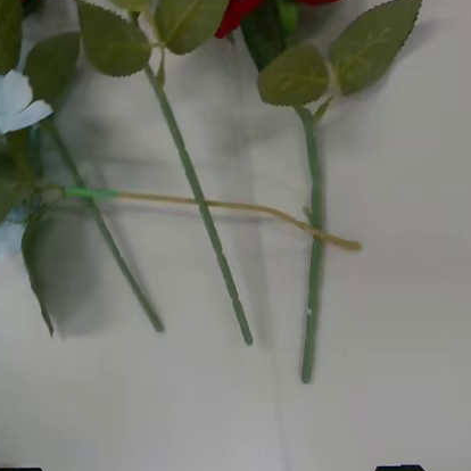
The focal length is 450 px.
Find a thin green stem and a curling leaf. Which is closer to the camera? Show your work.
Thin green stem: at (50, 126), depth ≈ 33.5 cm
Curling leaf: at (371, 46), depth ≈ 23.2 cm
Comparison: 23.2 < 33.5
Closer: curling leaf
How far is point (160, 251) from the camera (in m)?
0.324
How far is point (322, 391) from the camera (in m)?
0.293
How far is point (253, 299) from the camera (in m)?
0.301
